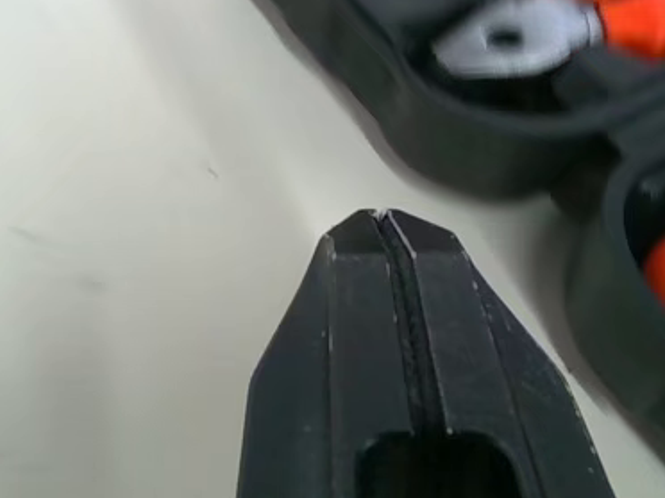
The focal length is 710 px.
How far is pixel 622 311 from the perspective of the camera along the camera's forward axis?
128 mm

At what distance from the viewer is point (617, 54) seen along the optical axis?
0.514 ft

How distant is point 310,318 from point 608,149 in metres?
0.10

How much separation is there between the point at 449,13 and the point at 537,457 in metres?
0.13

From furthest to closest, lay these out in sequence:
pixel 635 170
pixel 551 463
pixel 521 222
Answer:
1. pixel 521 222
2. pixel 635 170
3. pixel 551 463

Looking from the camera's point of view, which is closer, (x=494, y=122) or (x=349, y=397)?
(x=349, y=397)

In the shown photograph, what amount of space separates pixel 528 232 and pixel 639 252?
2.4cm

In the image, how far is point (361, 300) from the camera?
7.2 cm

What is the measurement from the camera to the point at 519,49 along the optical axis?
0.16 m

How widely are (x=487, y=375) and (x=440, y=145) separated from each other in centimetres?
9.2

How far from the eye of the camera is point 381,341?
0.221ft

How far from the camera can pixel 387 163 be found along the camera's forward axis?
16.3 cm

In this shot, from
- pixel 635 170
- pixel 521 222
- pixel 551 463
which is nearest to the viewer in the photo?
pixel 551 463

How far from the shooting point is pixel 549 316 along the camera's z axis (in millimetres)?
148

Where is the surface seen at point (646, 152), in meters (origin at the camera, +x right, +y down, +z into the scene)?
(0.062, -0.019, 0.139)

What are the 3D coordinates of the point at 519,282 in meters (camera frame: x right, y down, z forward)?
(0.040, 0.007, 0.152)

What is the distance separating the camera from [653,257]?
13.9cm

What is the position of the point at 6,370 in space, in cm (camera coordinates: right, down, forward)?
(-5.6, 2.1, 12.2)

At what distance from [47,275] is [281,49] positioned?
0.276ft

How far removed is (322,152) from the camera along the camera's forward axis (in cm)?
16.2

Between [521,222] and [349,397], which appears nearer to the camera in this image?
[349,397]

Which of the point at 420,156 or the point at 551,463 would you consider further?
the point at 420,156
